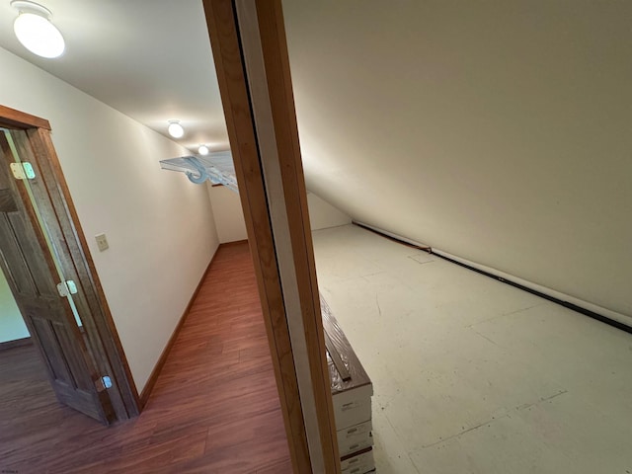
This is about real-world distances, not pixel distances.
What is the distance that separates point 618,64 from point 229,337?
9.15 feet

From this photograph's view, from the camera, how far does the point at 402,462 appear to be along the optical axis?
1146 mm

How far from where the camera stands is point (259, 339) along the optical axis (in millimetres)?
2246

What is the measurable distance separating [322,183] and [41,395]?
386 cm

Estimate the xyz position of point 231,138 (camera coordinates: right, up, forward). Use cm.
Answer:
(-19, 22, 53)

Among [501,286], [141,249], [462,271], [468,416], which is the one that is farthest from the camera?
[462,271]

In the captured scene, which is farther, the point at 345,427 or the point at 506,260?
the point at 506,260

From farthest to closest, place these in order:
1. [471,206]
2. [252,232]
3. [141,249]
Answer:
[141,249] > [471,206] > [252,232]

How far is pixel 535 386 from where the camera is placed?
144 centimetres

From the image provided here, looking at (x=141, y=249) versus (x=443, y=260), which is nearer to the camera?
(x=141, y=249)

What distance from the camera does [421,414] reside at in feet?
4.45

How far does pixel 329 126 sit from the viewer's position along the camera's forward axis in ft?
5.94

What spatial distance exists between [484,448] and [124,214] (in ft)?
9.03

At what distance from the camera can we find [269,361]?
76.3 inches

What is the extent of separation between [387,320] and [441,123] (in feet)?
5.66

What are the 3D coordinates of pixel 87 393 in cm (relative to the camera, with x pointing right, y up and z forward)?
(-154, -105, 158)

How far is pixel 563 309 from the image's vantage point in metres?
2.11

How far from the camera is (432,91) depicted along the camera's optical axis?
988mm

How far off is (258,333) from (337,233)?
3.58 metres

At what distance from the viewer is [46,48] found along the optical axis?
36.9 inches

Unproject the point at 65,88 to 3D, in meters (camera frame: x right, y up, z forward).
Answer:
(-1.56, 0.93, 1.46)

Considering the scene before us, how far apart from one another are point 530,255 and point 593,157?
126 cm

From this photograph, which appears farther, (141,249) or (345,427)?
(141,249)
